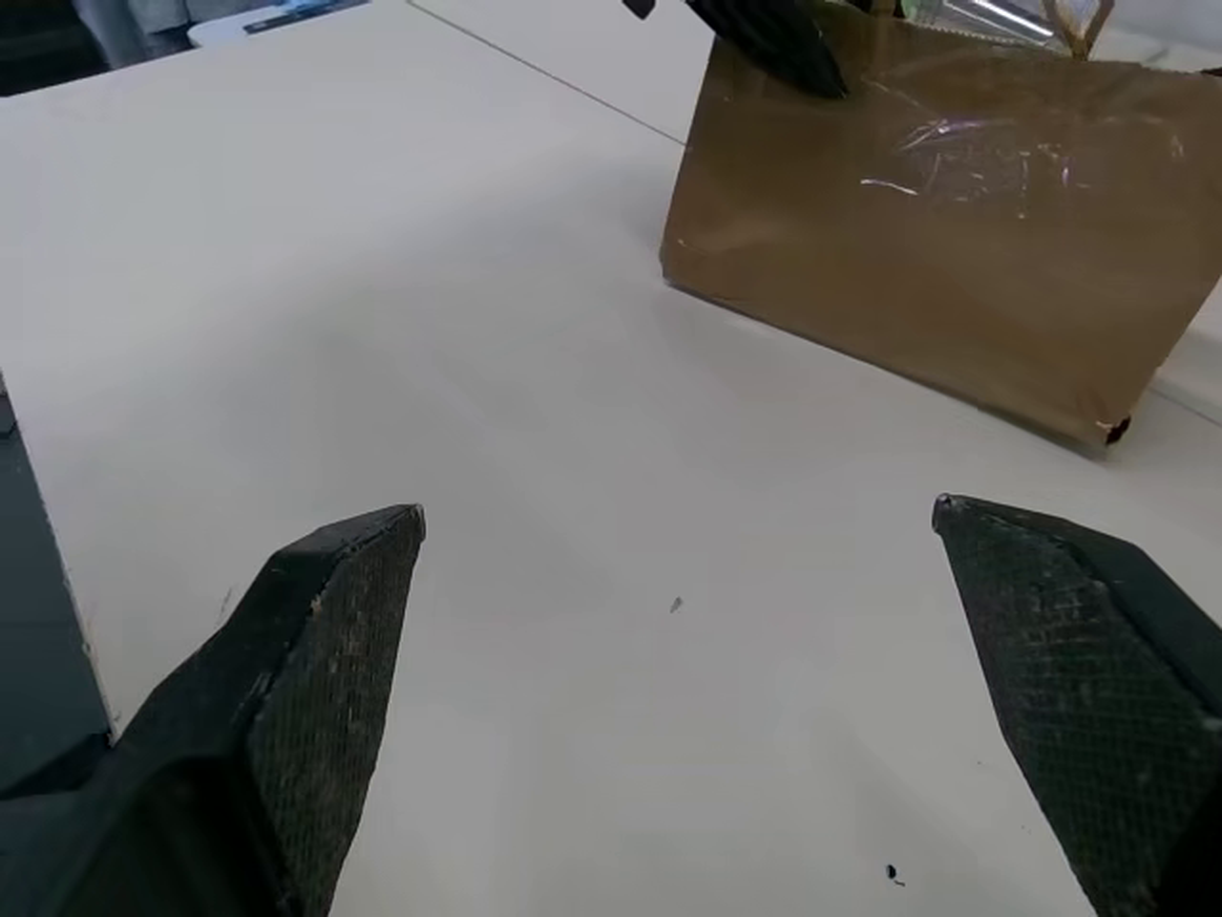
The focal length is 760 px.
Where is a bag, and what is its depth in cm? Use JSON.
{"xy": [990, 224], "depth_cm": 27.0}
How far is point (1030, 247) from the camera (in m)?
0.265
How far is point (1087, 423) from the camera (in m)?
0.273
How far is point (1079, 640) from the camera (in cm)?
7.3
